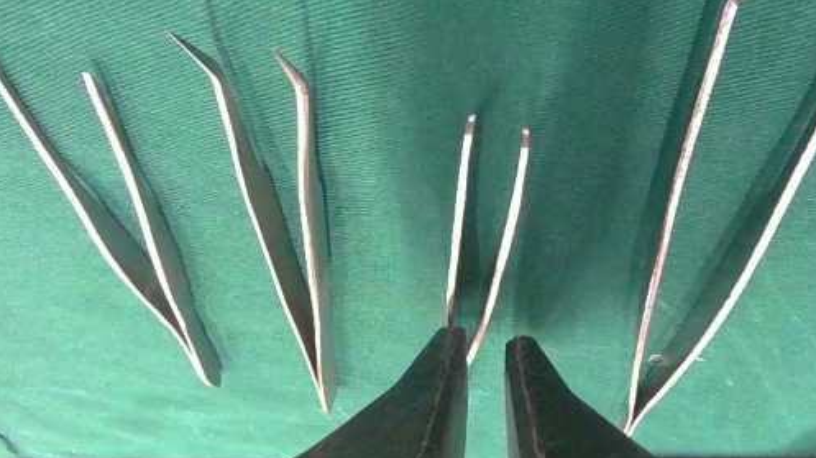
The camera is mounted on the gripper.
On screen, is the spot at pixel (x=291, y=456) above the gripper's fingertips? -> no
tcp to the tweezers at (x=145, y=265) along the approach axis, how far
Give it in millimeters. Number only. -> 14
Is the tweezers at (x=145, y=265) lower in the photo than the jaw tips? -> no
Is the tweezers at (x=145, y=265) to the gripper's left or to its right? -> left
